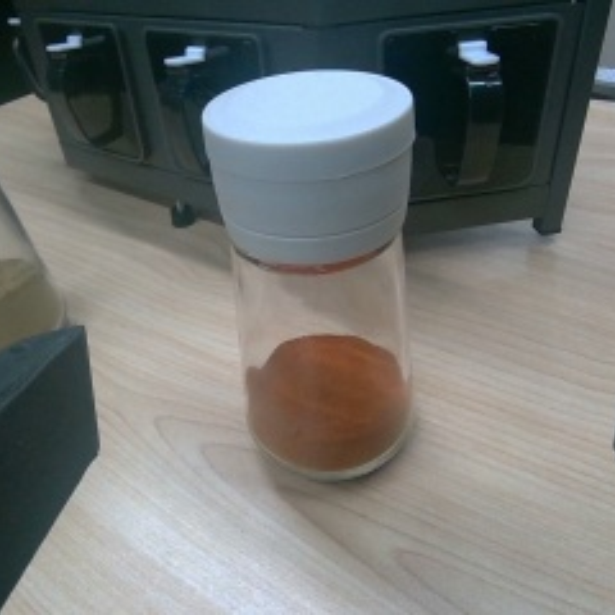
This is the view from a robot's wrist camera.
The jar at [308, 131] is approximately 5.1 cm in width.
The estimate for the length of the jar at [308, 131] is 13.4 cm.
